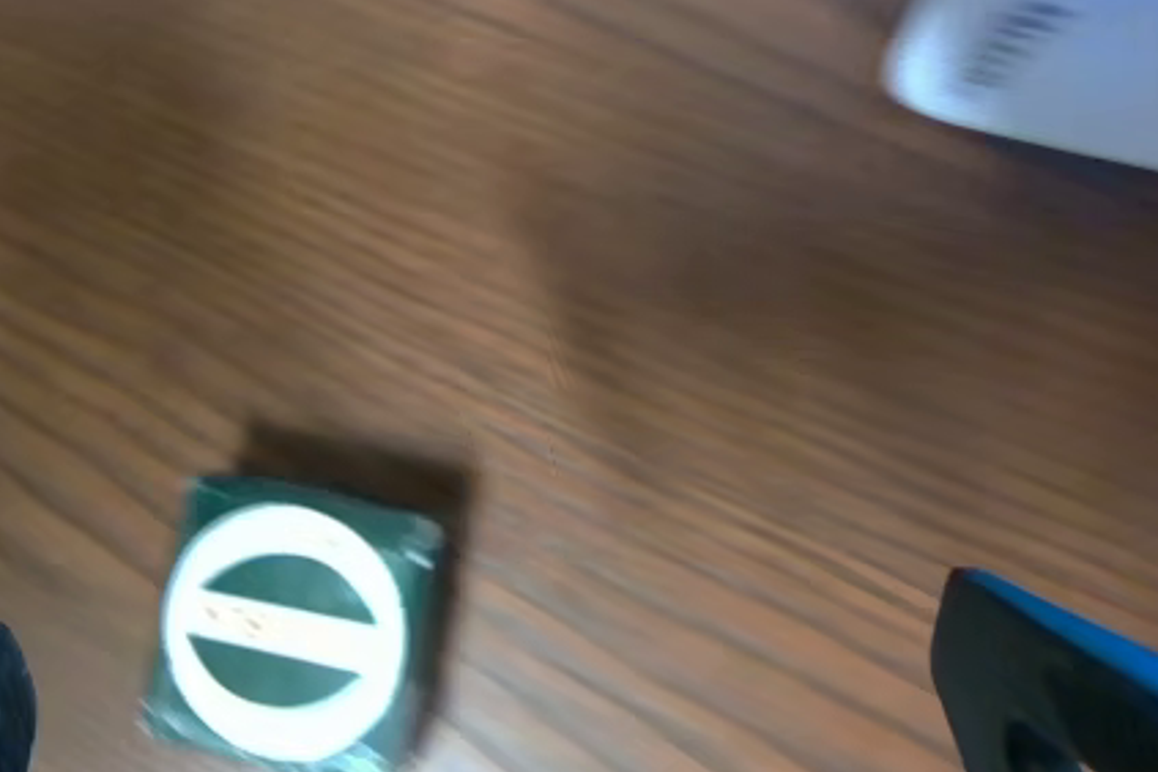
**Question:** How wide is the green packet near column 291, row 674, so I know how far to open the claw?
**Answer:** 0.064 meters

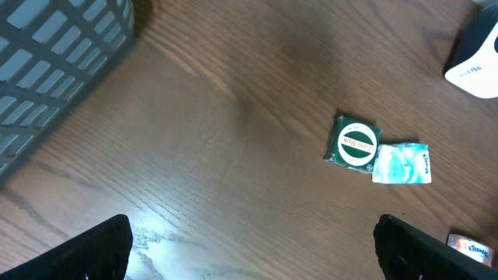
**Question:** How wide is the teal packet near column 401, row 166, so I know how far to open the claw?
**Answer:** 0.053 meters

